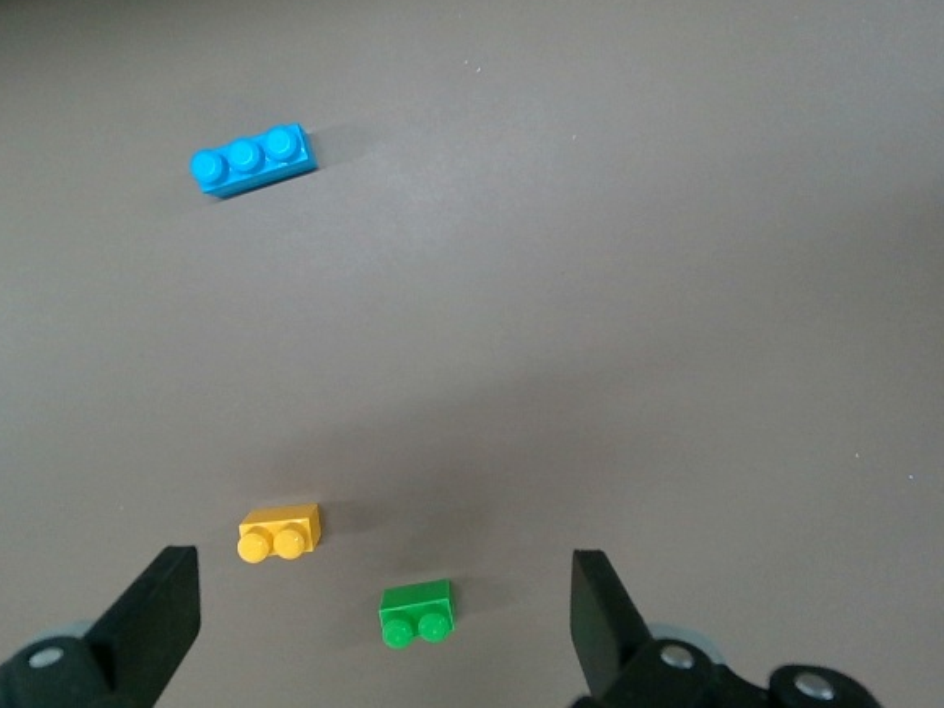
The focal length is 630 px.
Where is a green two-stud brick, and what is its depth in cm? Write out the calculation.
Location: (420, 609)
Edge pixels: (380, 620), (453, 608)
Size in pixels = √((453 - 380)² + (620 - 608)²) = 74 px
True size ≈ 6.5 cm
Depth = focal length · true size / size in pixels = 630 · 6.5 / 74 = 55.3 cm
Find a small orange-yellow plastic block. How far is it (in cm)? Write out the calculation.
Location: (287, 533)
Edge pixels: (240, 538), (319, 529)
Size in pixels = √((319 - 240)² + (538 - 529)²) = 80 px
True size ≈ 6.7 cm
Depth = focal length · true size / size in pixels = 630 · 6.7 / 80 = 52.8 cm
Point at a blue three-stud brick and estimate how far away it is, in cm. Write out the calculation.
Location: (257, 161)
Edge pixels: (195, 180), (310, 143)
Size in pixels = √((310 - 195)² + (180 - 143)²) = 121 px
True size ≈ 9.9 cm
Depth = focal length · true size / size in pixels = 630 · 9.9 / 121 = 51.5 cm
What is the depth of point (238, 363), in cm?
57.4
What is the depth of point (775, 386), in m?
0.563
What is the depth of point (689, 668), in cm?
10.1
